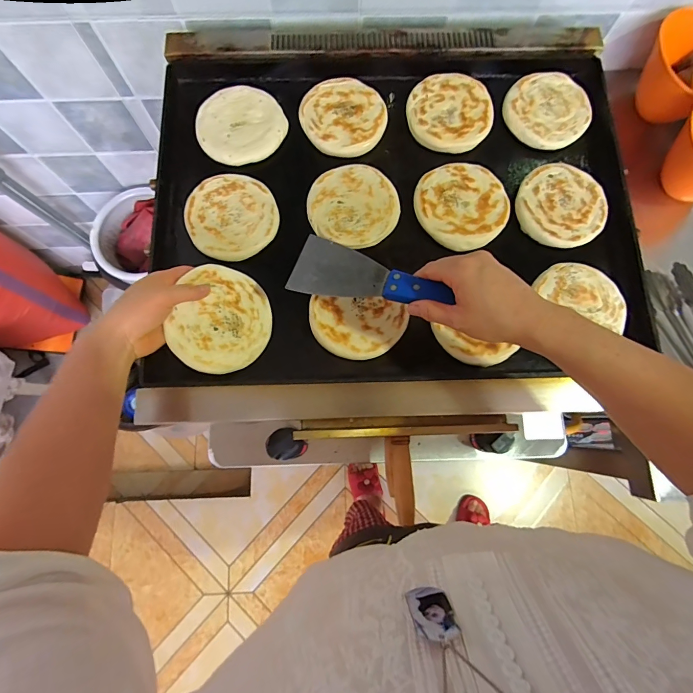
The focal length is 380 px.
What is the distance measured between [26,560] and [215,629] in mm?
1207

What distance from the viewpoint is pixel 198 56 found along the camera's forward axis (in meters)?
0.573

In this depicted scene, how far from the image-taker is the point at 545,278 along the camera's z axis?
1.658 ft

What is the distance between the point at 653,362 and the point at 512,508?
1.190m

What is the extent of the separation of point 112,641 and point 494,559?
0.877ft

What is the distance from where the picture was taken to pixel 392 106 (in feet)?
1.854

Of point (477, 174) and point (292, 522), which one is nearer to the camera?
point (477, 174)

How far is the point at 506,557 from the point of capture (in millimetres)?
277

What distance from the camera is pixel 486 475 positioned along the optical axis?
1323 mm

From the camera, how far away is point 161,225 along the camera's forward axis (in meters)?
0.522

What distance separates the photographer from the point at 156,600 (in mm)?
1201

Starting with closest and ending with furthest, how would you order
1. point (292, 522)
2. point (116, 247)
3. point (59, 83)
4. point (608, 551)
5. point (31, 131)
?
1. point (608, 551)
2. point (59, 83)
3. point (31, 131)
4. point (116, 247)
5. point (292, 522)

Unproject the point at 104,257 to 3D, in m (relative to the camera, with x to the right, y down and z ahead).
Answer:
(-0.625, -0.229, 0.970)

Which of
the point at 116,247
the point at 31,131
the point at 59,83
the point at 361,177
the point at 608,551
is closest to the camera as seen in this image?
the point at 608,551

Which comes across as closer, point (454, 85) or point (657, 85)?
point (454, 85)

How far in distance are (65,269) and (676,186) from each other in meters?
1.786

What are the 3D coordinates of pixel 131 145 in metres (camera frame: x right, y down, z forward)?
(-0.493, -0.459, 0.859)

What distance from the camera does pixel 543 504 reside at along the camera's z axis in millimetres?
1290

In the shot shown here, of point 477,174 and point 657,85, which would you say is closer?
point 477,174

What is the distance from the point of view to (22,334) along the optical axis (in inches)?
49.22

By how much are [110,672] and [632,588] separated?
0.331 meters

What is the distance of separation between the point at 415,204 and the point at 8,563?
55.1cm

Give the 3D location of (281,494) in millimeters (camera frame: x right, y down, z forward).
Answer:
(-218, 501, 1268)
